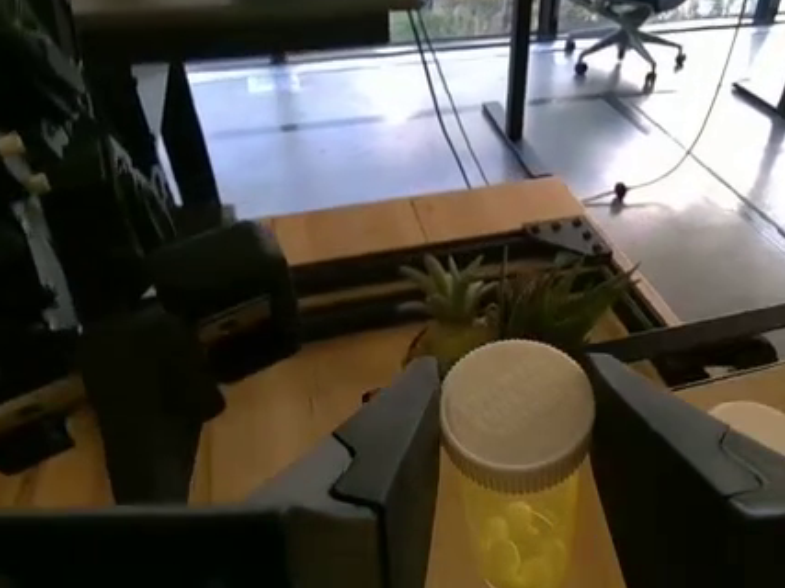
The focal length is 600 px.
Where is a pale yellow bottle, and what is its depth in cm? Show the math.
Pixel: (517, 394)
Edges: (456, 469), (578, 469)
Size in pixels = 578 − 456 = 122 px
True size ≈ 1.9 cm
Distance from the camera = focal length × true size ÷ size in pixels = 600 × 1.9 ÷ 122 = 9.3 cm
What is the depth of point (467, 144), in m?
2.624
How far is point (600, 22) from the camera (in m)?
3.445
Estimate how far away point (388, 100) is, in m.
3.008
